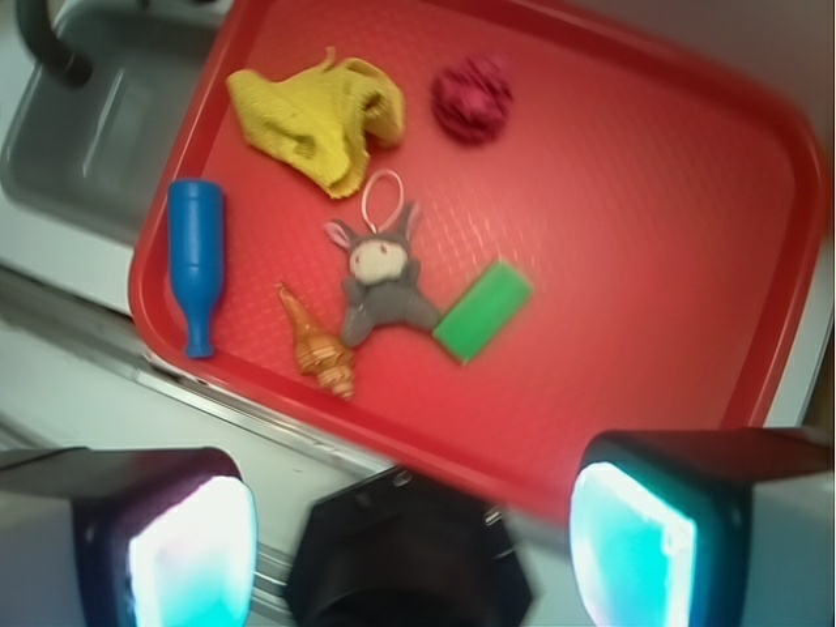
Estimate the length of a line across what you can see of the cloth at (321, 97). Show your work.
Real size ≈ 7.6 cm
Edge pixels: (279, 161), (348, 57)
Size in the image = √((348 - 279)² + (161 - 57)²) = 125 px
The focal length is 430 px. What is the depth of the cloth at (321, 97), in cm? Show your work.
Depth = focal length · real size / size in the image = 430 · 7.6 / 125 = 26.1 cm
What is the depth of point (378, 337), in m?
0.276
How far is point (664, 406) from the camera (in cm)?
26.6
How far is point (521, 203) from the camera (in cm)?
27.2
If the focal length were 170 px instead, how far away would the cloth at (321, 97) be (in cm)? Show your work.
Depth = focal length · real size / size in the image = 170 · 7.6 / 125 = 10.3 cm
